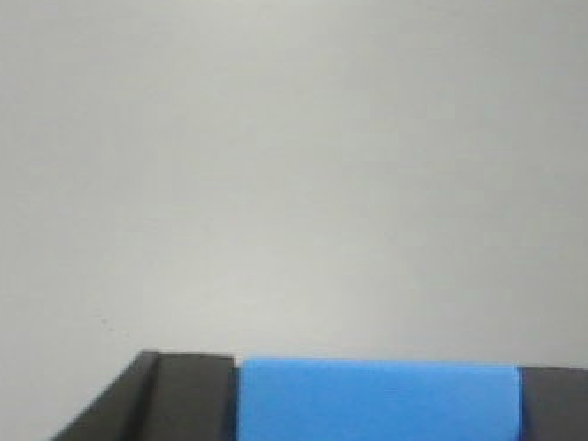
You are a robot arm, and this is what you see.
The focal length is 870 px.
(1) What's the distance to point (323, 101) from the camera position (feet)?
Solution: 5.3 ft
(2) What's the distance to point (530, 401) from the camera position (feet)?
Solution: 0.4 ft
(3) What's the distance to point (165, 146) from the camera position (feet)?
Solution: 4.9 ft
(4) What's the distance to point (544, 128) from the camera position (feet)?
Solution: 5.7 ft
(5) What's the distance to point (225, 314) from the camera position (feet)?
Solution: 4.2 ft
